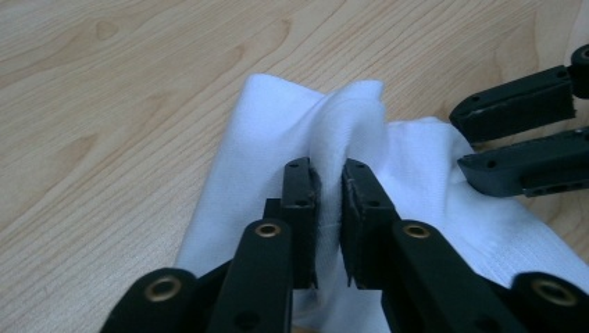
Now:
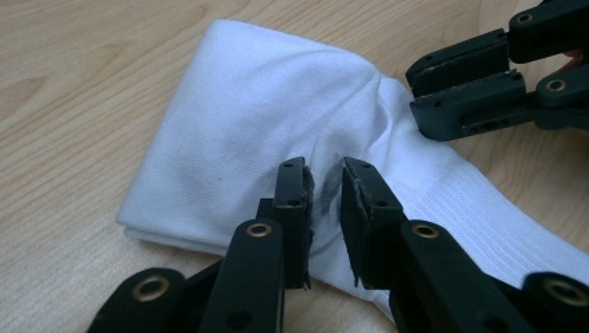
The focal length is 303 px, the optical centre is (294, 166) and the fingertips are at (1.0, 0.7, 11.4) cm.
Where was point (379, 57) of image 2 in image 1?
[425, 87]
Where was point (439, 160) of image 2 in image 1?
[502, 215]
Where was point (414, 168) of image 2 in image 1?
[474, 223]
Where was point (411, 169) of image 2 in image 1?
[471, 224]
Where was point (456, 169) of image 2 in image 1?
[525, 228]
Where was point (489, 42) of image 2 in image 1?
[548, 81]
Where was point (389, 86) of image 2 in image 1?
[440, 130]
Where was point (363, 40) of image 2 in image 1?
[406, 70]
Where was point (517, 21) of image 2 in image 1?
[581, 56]
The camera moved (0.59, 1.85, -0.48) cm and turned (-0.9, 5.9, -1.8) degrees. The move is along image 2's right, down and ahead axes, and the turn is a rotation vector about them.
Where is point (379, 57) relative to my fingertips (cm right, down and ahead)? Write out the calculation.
Same point in image 1: (425, 87)
Lens distortion: small
Without the rotation = (425, 87) rotated by (0.9, -5.9, 1.8) degrees = (392, 89)
Shift in y = 89 - 57 = 32 px
Pixels from centre = 89 - 166 = -77 px
Depth = (focal length * move down - pixels from centre * move ahead) / shift = (303 * 1.85 - (-77) * (-0.48)) / 32 = (560.55 - 36.96) / 32 = 523.59 / 32 = 16.4 cm
Right of the camera = (x - centre x) * depth / focal length = (379 - 294) * 16.4 / 303 = 4.6 cm
Down from the camera = (y - centre y) * depth / focal length = (57 - 166) * 16.4 / 303 = -5.9 cm
Offset = (right, down, depth) - fingertips = (4.6, -5.9, 16.4) - (1.0, 0.7, 11.4) = (3.6, -6.6, 5.0) cm
Is that point where the fingertips would close? no
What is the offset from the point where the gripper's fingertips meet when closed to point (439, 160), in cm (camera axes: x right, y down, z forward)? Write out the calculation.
Same point in image 1: (502, 215)
Lens distortion: small
Without the rotation = (502, 215) rotated by (0.9, -5.9, 1.8) degrees = (457, 213)
Shift in y = 213 - 160 = 53 px
Pixels from centre = 213 - 166 = 47 px
Depth = (focal length * move down - pixels from centre * move ahead) / shift = (303 * 1.85 - 47 * (-0.48)) / 53 = (560.55 - (-22.56)) / 53 = 583.11 / 53 = 11.0 cm
Right of the camera = (x - centre x) * depth / focal length = (439 - 294) * 11.0 / 303 = 5.3 cm
Down from the camera = (y - centre y) * depth / focal length = (160 - 166) * 11.0 / 303 = -0.2 cm
Offset = (right, down, depth) - fingertips = (5.3, -0.2, 11.0) - (1.0, 0.7, 11.4) = (4.3, -0.9, -0.4) cm
Is that point where the fingertips would close? maybe
